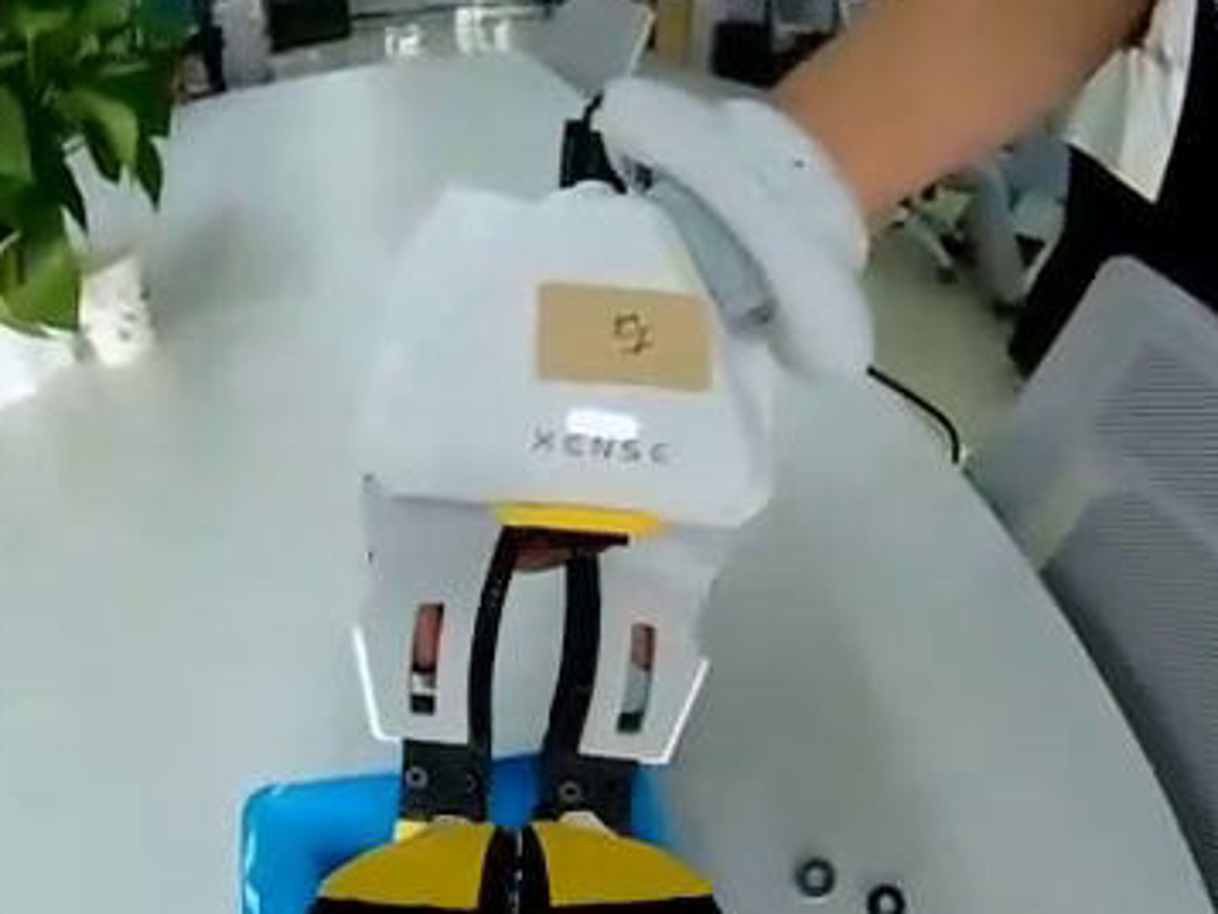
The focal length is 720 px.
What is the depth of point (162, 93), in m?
0.384
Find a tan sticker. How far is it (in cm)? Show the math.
Location: (605, 335)
Opposite edges: (535, 329), (712, 343)
Apparent size = √((712 − 535)² + (343 − 329)²) = 178 px
Physical size ≈ 2.6 cm
Distance = focal length × physical size ÷ apparent size = 720 × 2.6 ÷ 178 = 10.5 cm
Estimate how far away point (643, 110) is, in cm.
10.6
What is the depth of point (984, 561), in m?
0.309
